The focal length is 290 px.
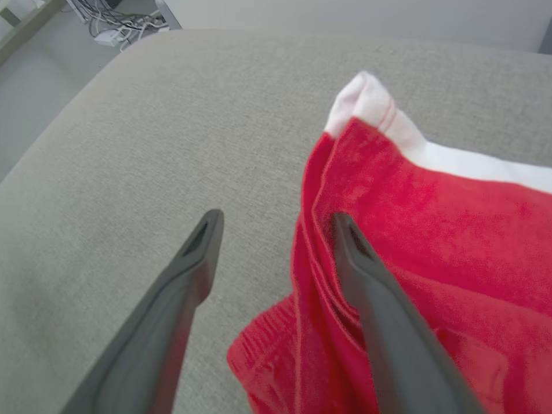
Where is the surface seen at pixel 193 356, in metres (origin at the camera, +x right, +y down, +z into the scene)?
(-0.050, 0.090, 0.172)

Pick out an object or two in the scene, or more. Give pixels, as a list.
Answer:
- garment [462, 240]

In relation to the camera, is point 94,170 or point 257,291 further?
point 94,170

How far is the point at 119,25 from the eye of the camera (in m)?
1.445

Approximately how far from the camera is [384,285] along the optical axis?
0.075 m

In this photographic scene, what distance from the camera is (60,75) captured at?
1.650m

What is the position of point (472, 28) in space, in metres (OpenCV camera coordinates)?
(0.312, -0.284, 0.429)

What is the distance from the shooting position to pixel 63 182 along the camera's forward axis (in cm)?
31.6

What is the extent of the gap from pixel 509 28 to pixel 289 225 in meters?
0.488

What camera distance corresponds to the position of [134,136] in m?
0.308

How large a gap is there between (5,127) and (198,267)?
2158 mm

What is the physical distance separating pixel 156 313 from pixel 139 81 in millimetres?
400

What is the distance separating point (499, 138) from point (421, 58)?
0.355ft

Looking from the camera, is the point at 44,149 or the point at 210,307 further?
the point at 44,149

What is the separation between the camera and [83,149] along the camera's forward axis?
33.8 cm

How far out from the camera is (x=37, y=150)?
0.385 meters

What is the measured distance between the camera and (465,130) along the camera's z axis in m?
0.184

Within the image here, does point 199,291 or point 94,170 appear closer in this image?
point 199,291
